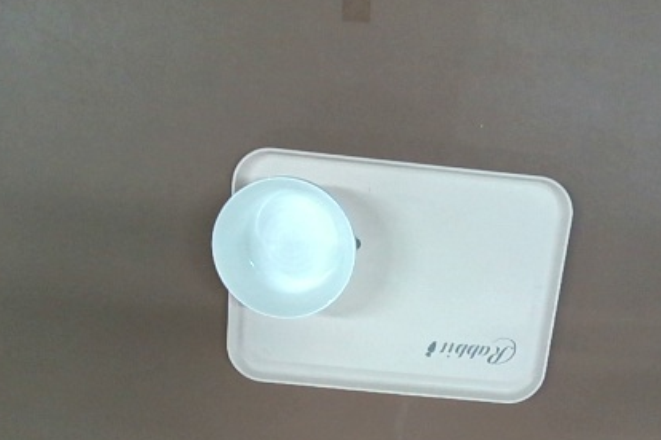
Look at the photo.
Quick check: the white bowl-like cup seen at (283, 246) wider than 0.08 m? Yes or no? yes
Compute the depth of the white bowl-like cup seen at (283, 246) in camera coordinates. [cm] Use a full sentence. The distance from the camera to the white bowl-like cup seen at (283, 246) is 55.4 cm.
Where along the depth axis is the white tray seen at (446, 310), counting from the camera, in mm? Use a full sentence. Relative to the camera, the white tray seen at (446, 310) sits at a depth of 589 mm.
